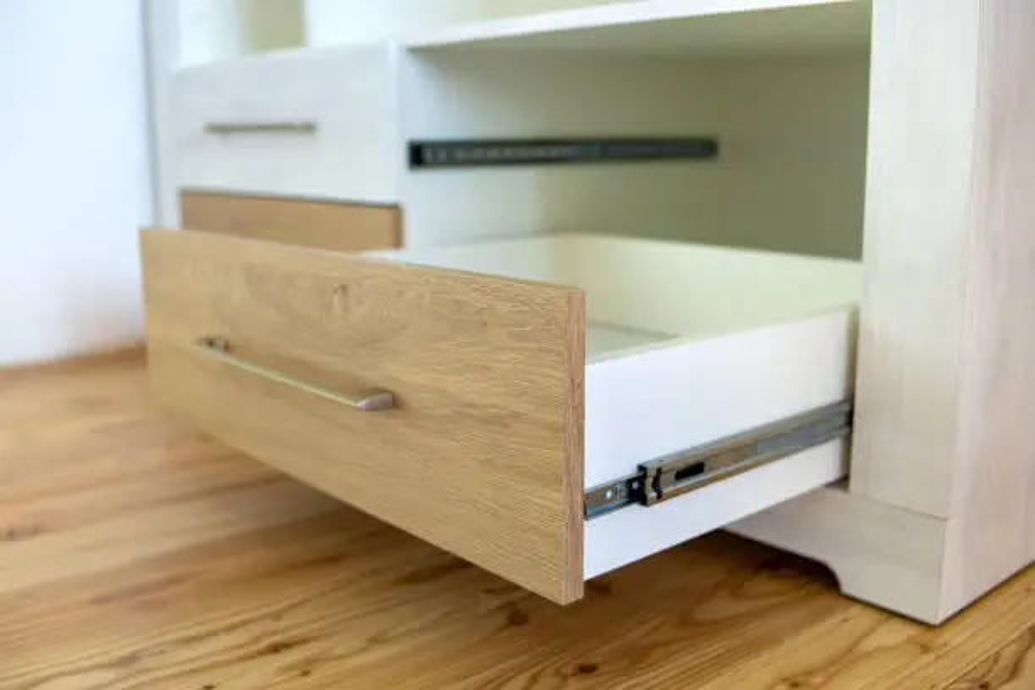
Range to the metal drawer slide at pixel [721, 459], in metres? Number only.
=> 1.21
